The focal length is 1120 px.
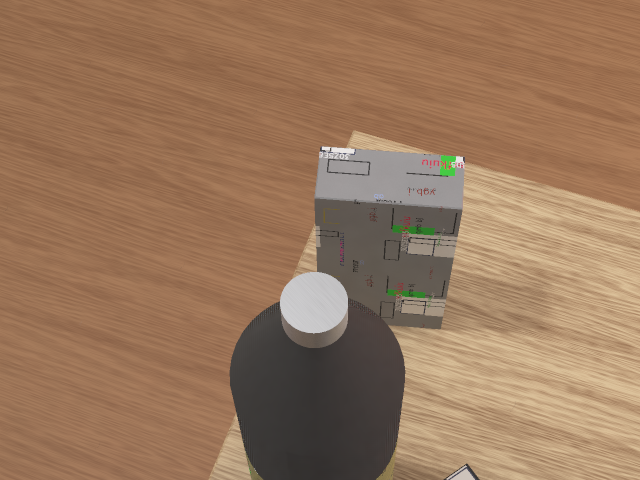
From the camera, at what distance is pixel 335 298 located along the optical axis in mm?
494

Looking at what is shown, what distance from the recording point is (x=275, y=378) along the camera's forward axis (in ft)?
1.72

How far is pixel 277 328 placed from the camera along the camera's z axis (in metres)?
0.52

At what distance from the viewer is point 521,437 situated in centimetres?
78.7

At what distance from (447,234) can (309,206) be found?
122.4 centimetres

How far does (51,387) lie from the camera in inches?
69.67

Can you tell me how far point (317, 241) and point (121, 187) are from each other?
1.27 meters

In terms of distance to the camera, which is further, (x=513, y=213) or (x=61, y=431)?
(x=61, y=431)

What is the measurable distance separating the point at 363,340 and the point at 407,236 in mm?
198

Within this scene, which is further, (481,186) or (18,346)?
(18,346)

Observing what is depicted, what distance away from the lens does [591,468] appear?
0.78m

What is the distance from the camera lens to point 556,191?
0.89 meters

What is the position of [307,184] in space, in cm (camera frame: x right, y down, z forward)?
(-2.2, -9.6, 194.7)

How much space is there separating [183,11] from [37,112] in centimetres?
34.3

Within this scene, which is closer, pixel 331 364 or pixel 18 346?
pixel 331 364

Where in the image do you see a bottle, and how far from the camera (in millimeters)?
[318, 386], 516 millimeters

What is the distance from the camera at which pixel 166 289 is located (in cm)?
185.1

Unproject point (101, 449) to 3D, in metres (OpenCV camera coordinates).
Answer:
(-0.335, 0.321, 1.718)
